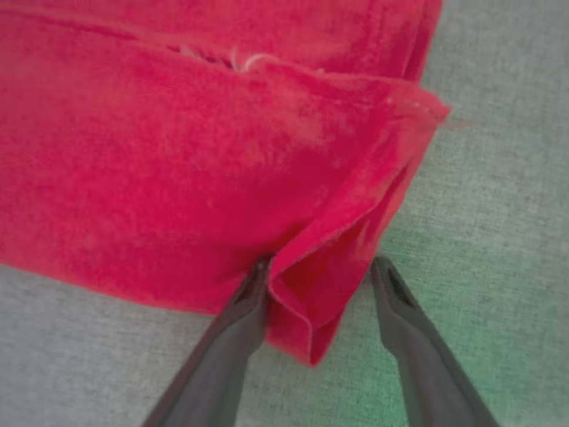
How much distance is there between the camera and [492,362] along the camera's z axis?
0.086 m

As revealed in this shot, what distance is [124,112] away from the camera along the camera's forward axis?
0.103 meters

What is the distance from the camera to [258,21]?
0.102 meters

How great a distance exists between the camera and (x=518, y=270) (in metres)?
0.088

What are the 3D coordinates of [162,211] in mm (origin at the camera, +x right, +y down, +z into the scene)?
(-39, -1, 100)

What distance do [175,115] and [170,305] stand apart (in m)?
0.062

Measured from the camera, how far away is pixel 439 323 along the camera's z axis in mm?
89

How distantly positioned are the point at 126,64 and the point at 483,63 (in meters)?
0.119

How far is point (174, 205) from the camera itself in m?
0.100

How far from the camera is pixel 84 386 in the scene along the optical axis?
101mm

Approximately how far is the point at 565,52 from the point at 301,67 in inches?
3.71

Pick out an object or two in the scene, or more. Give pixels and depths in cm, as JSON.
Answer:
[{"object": "garment", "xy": [118, 166], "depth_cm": 10.3}]

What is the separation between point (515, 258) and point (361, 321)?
0.056 m

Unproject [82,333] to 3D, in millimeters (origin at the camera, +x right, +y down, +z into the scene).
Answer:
(-68, 40, 102)

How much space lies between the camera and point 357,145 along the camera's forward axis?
0.305ft
